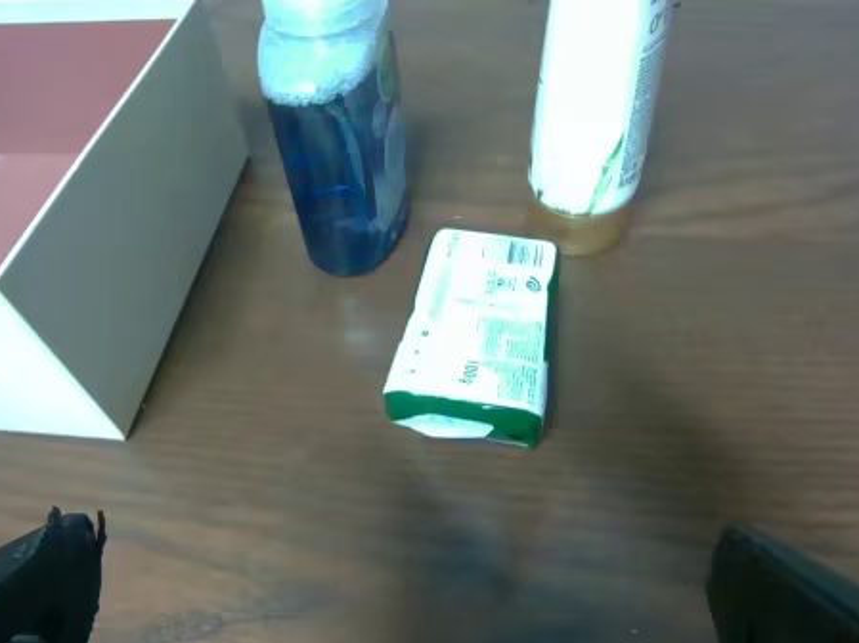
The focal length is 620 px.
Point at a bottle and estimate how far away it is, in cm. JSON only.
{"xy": [339, 144], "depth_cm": 23.6}
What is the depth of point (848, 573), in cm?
19.4
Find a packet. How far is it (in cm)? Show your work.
Location: (477, 335)
Edges: (406, 328), (552, 346)
Size in the image = sqrt((552 - 406)^2 + (346 - 328)^2) = 147 px
Physical size ≈ 5.4 cm
Depth = focal length * physical size / size in the image = 620 * 5.4 / 147 = 22.8 cm
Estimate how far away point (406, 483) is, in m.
0.225
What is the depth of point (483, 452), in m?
0.230
